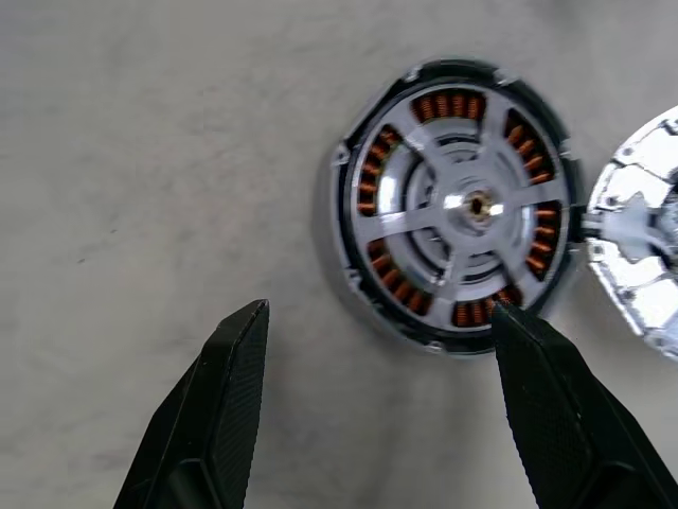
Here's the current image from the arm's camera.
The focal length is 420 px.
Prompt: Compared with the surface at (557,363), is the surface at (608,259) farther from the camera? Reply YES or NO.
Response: YES

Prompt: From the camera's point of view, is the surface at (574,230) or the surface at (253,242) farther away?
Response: surface at (574,230)

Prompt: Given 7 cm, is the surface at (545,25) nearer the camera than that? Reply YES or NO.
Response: NO

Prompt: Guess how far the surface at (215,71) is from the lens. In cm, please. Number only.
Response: 12.6

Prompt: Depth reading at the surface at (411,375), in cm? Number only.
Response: 13.7

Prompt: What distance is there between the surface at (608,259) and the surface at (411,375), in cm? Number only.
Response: 7.8

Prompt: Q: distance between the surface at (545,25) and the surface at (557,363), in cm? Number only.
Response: 15.4

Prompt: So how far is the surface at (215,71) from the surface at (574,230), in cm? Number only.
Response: 13.2

